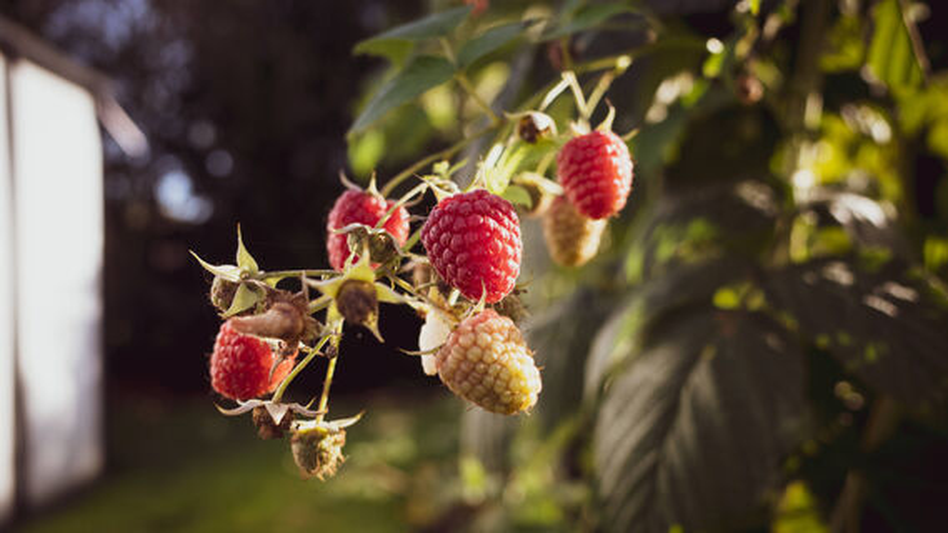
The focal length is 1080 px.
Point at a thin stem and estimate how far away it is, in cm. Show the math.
Position in the image: (429, 162)
Edges: (382, 190), (492, 129)
Apparent span = sqrt((492 - 382)^2 + (190 - 129)^2) = 126 px
True span: about 2.6 cm
Distance = focal length * true span / apparent span = 1080 * 2.6 / 126 = 22.3 cm
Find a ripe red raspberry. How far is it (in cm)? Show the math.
Position in the image: (475, 244)
Edges: (454, 195), (498, 300)
Apparent span = sqrt((498 - 454)^2 + (300 - 195)^2) = 114 px
True span: about 2.1 cm
Distance = focal length * true span / apparent span = 1080 * 2.1 / 114 = 19.9 cm
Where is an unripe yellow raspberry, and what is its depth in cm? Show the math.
Position in the image: (490, 365)
Edges: (457, 328), (530, 407)
Apparent span = sqrt((530 - 457)^2 + (407 - 328)^2) = 108 px
True span: about 1.9 cm
Distance = focal length * true span / apparent span = 1080 * 1.9 / 108 = 19.0 cm
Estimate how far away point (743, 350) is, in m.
0.31
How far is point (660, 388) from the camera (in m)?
0.32
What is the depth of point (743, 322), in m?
0.32
